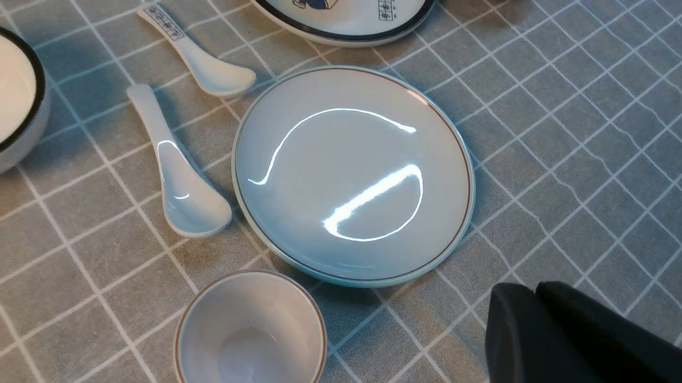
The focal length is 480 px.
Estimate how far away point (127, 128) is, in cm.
35.2
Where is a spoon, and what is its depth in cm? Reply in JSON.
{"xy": [197, 210], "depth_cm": 33.0}
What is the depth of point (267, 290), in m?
0.260
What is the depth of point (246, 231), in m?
0.336
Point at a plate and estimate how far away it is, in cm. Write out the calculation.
Position in the image: (354, 182)
Edges: (242, 121), (464, 232)
Span in pixels = √((464 − 242)² + (232 − 121)²) = 248 px
Actual span ≈ 18.1 cm
Distance = focal length × actual span / span in pixels = 480 × 18.1 / 248 = 35.0 cm
